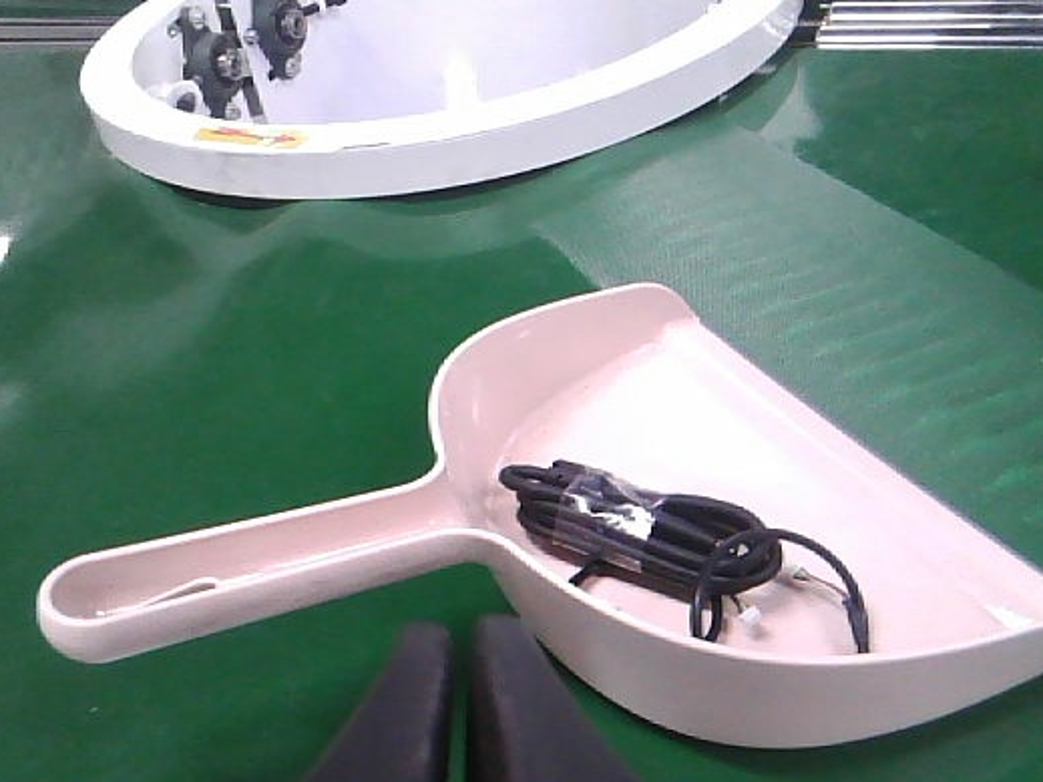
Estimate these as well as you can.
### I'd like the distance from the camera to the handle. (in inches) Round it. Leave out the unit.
11

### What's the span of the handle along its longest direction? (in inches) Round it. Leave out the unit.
5

